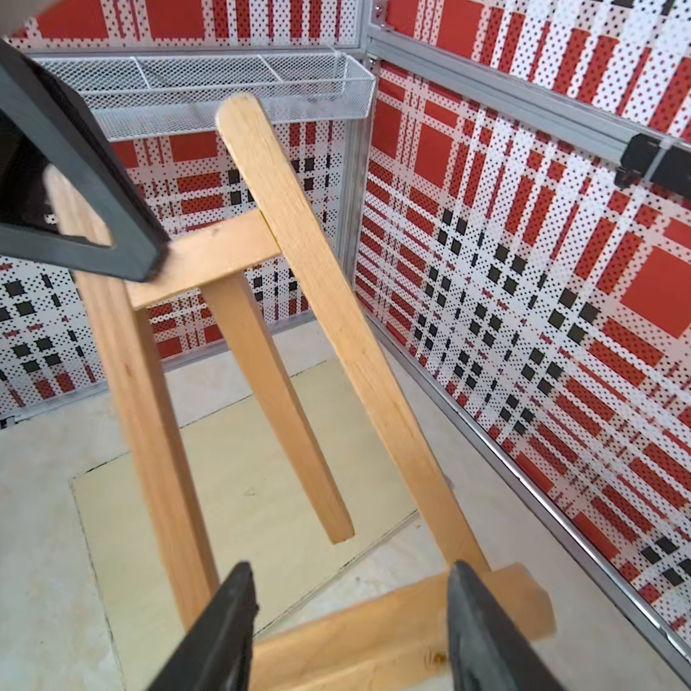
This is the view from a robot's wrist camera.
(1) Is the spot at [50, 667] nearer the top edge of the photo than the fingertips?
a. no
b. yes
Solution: a
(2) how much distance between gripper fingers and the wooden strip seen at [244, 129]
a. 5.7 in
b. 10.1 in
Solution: a
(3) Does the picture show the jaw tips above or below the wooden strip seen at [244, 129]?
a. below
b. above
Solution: a
